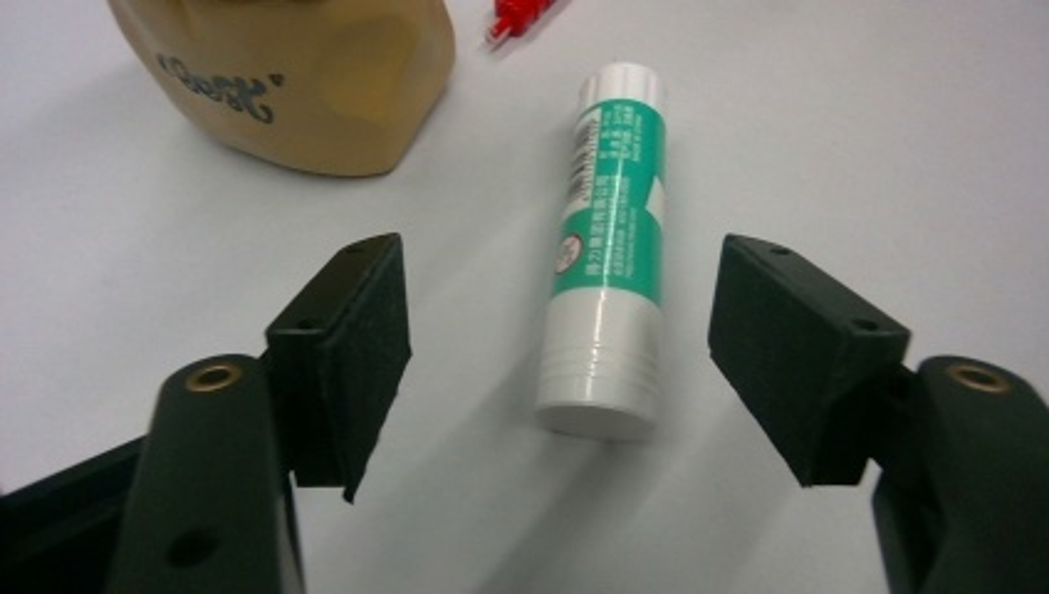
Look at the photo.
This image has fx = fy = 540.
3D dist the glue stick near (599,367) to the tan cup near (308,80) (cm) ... 9
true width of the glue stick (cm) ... 2
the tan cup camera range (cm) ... 12
